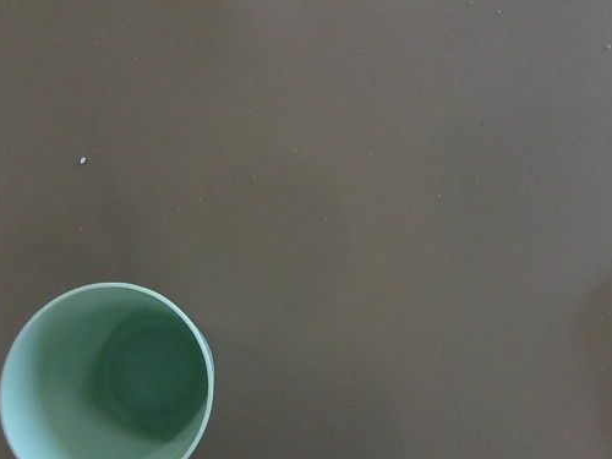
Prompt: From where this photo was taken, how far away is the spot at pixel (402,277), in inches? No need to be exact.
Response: 12 in

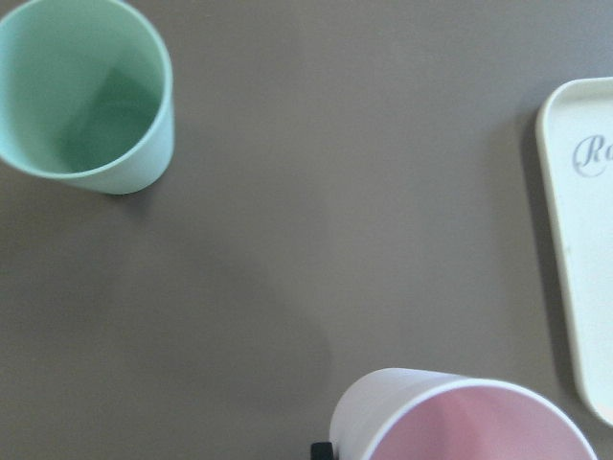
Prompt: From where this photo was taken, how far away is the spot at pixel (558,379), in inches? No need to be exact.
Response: 11 in

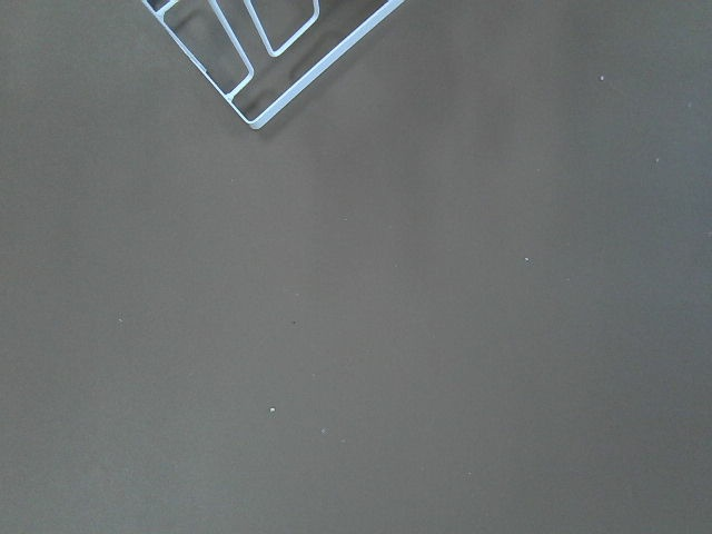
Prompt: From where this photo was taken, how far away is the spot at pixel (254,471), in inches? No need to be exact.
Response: 14 in

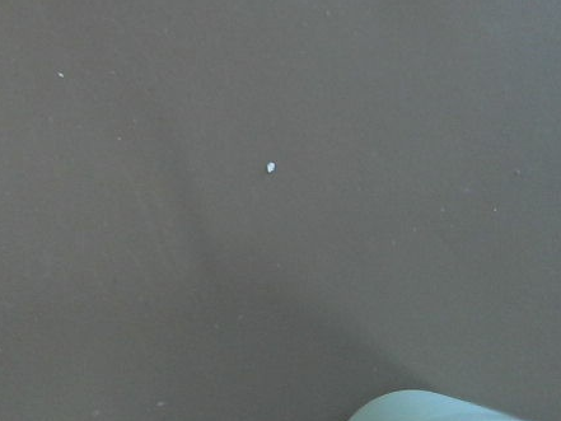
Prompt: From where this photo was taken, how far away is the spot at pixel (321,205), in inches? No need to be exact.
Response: 8 in

